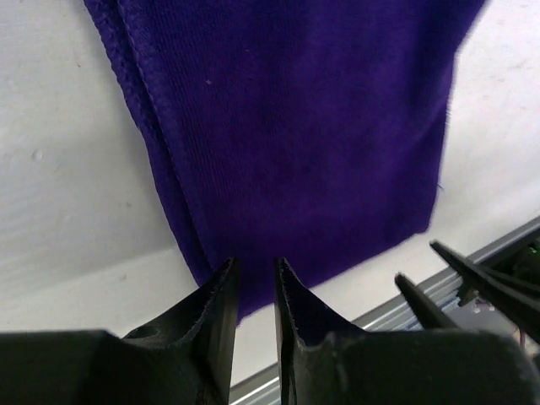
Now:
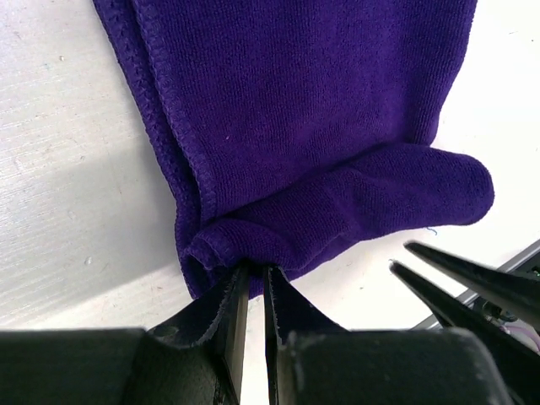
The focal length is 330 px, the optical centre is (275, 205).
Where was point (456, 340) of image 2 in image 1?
on the gripper
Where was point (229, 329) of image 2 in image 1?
on the gripper
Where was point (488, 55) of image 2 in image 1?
out of view
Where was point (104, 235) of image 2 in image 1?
[58, 119]
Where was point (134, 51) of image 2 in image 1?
moved
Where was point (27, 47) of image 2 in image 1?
out of view
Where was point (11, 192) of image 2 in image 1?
out of view
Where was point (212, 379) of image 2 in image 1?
on the gripper
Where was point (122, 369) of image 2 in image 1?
on the gripper
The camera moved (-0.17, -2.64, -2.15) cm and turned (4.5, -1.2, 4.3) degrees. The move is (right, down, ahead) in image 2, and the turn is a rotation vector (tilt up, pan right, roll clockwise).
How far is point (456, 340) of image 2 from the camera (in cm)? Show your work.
In image 1: it moves with the camera, so can't triangulate
Depth: about 3.3 cm
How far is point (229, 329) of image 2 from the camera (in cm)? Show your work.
In image 1: it moves with the camera, so can't triangulate
Depth: about 8.7 cm
